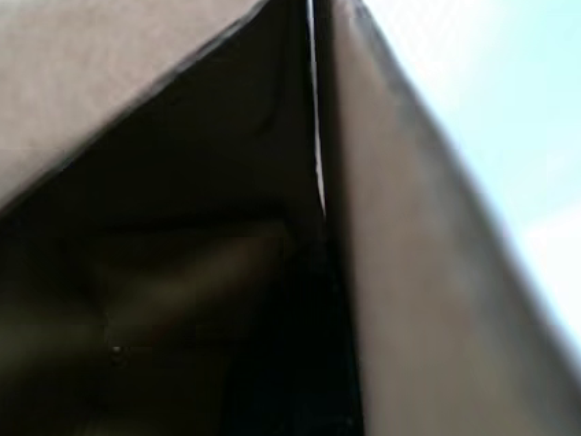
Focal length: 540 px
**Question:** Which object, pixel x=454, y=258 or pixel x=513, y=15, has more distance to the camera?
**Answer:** pixel x=513, y=15

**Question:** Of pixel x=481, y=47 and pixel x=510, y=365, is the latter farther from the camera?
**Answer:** no

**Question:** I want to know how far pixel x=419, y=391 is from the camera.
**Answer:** 60 millimeters

